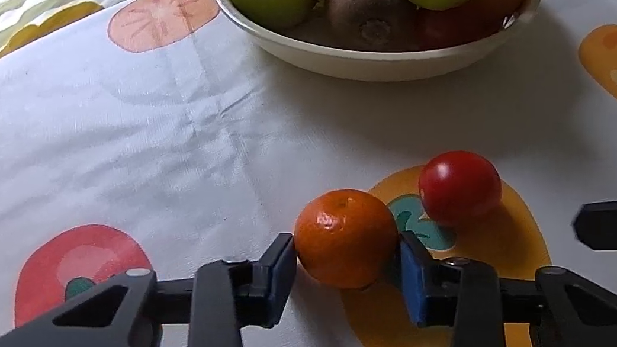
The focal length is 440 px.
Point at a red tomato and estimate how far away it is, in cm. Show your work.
Pixel: (460, 187)
Opposite edges: (446, 152), (472, 221)
Span in pixels = √((472 - 446)² + (221 - 152)²) = 74 px
Real span ≈ 2.9 cm
Distance from the camera = focal length × real span / span in pixels = 440 × 2.9 / 74 = 17.2 cm
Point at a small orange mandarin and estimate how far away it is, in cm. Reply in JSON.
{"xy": [346, 237], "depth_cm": 13.6}
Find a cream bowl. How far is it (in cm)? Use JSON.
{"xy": [373, 64], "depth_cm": 19.5}
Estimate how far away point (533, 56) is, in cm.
24.7
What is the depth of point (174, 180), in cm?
19.1
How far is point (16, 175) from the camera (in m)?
0.191
